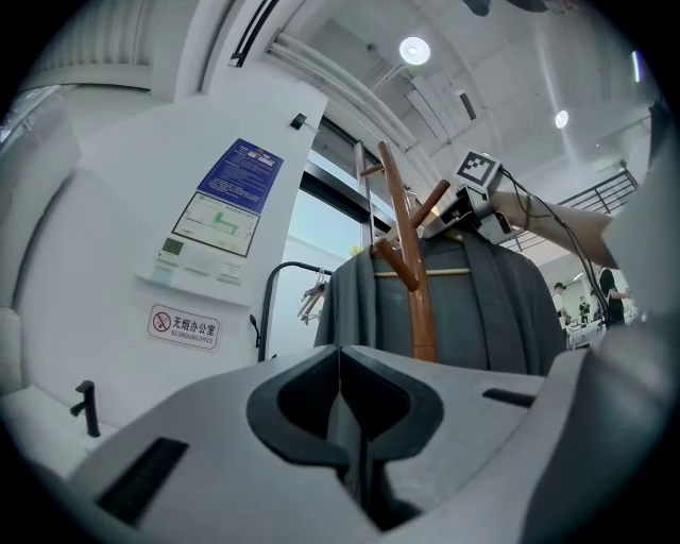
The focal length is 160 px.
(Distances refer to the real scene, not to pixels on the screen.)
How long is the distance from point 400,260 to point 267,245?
1.911 ft

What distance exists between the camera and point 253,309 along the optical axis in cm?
53.5

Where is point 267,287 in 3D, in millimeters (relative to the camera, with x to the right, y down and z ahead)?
(-275, 69, 591)

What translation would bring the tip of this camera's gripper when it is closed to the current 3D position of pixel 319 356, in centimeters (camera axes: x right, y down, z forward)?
(-1.9, -0.1, -2.1)

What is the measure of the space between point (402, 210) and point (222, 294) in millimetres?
585

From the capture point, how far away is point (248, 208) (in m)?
0.617

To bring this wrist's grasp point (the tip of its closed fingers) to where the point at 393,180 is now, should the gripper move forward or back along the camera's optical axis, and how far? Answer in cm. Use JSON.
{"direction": "forward", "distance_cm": 20.0}

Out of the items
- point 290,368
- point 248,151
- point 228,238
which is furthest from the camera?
point 248,151

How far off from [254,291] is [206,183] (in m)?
0.510

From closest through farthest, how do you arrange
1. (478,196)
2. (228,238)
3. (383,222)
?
1. (478,196)
2. (228,238)
3. (383,222)

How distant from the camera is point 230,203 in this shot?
569 millimetres

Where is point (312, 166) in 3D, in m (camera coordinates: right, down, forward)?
(-0.238, -0.977, 1.358)

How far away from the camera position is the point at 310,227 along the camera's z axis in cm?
130.4

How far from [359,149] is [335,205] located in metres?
1.710

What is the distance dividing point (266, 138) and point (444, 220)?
3.610 ft

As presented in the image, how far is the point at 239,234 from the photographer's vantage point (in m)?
0.569

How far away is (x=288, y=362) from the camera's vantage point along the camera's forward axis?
79mm

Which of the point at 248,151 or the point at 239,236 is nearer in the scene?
the point at 239,236

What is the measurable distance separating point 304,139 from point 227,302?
1243 millimetres

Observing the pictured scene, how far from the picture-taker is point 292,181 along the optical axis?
83.0 cm

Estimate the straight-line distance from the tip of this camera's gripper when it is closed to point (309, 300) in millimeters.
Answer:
679

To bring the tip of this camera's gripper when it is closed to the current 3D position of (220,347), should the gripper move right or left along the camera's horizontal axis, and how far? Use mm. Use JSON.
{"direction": "left", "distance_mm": 412}

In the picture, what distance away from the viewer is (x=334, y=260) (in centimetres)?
135.3

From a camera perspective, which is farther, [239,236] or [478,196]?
[239,236]

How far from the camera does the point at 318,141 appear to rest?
1.939 meters

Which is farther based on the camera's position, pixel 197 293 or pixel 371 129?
pixel 371 129

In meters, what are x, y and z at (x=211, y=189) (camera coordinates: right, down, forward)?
(-0.526, -0.334, 0.528)
